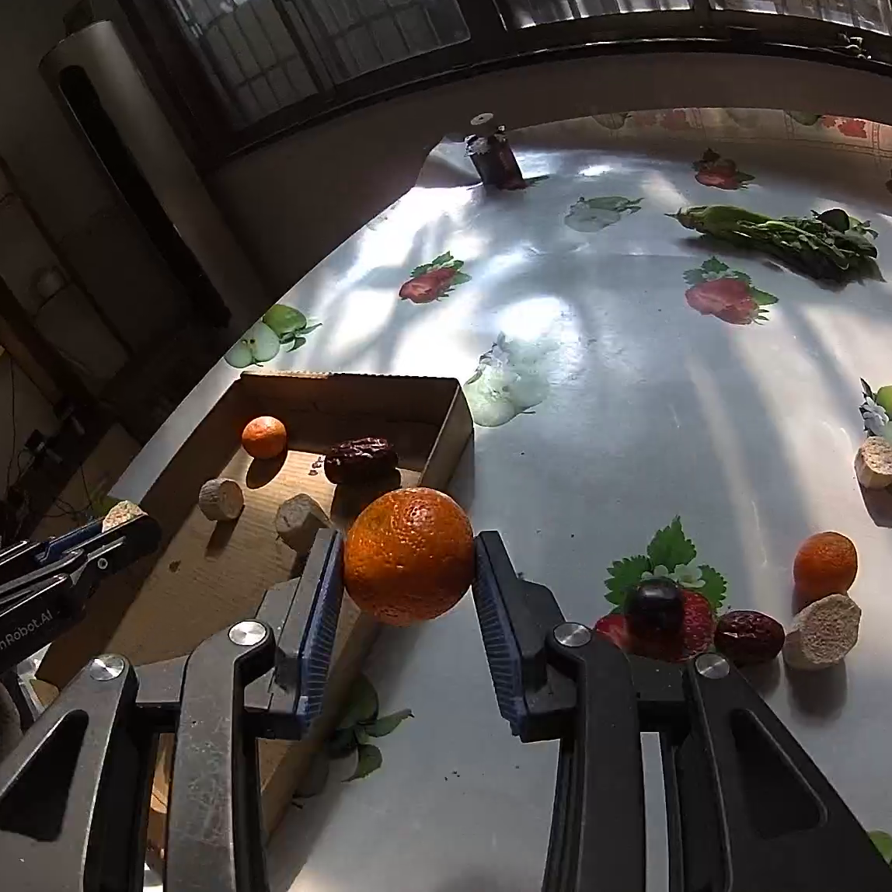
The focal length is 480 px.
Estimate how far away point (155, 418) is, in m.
1.54
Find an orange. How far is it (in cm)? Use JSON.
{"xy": [408, 546], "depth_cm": 10.4}
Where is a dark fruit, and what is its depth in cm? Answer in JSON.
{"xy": [749, 637], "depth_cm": 13.5}
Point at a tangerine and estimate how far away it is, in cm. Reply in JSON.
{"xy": [265, 433], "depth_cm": 33.0}
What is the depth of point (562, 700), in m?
0.06
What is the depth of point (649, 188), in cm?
43.6
